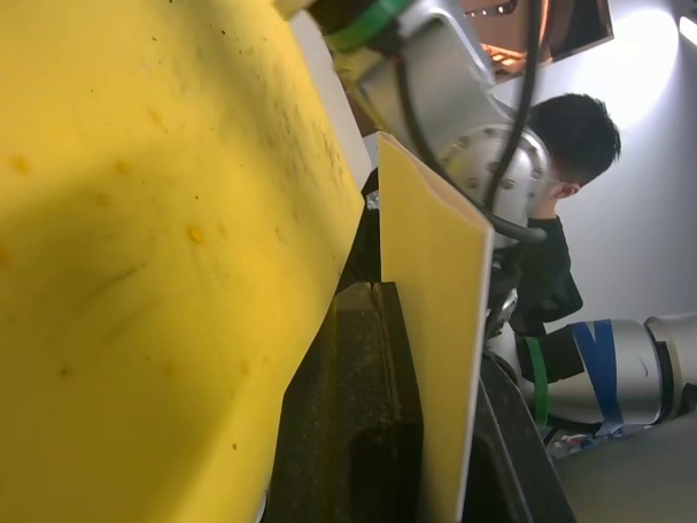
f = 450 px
Report the depth value at point <237, 494>. (Unit: centimetres) -> 14.2
Report the depth value at point <501, 394>. (Unit: centimetres) -> 6.5
Report the depth value at point <45, 392>. (Unit: centimetres) -> 9.3
Report the depth value at point <311, 225>. (Unit: centimetres) -> 28.2
